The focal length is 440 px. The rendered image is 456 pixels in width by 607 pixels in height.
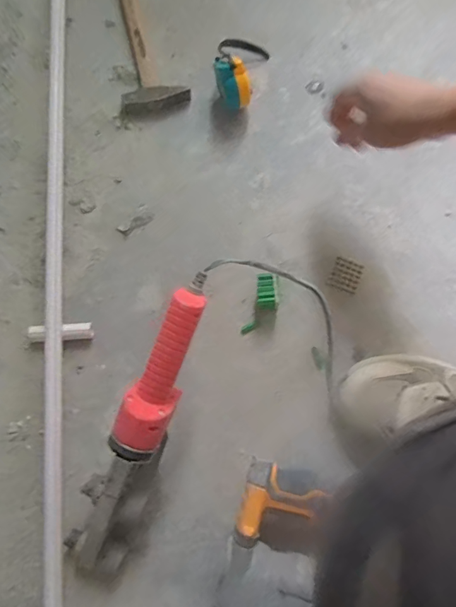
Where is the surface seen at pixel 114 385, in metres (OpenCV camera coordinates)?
(-0.146, 0.105, 0.560)

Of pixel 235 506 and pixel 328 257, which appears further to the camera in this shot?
pixel 328 257

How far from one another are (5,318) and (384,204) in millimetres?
531

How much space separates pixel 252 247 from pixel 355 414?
0.836 feet

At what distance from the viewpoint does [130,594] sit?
1.708ft

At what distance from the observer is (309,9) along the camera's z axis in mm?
682

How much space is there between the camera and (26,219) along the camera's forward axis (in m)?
0.60

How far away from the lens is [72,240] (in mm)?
599

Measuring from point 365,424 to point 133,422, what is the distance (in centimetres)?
26.7

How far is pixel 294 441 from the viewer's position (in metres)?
0.55

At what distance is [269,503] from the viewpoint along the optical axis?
0.48 m

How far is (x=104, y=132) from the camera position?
0.64m

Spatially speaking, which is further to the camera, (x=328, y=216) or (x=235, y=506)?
(x=328, y=216)

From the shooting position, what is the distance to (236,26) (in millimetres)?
678

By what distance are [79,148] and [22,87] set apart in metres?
0.12

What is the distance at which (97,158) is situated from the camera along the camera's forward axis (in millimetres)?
631

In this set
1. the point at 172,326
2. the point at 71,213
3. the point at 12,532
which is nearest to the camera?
the point at 172,326

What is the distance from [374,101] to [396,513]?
404mm

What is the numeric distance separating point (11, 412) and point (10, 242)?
22.0cm

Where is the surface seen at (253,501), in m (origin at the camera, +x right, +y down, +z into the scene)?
(0.028, 0.218, 0.482)

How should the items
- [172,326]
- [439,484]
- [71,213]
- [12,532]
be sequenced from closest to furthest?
[439,484]
[172,326]
[12,532]
[71,213]

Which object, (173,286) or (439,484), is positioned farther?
(173,286)

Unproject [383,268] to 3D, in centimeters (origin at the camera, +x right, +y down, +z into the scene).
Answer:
(21.2, -4.8, 60.0)
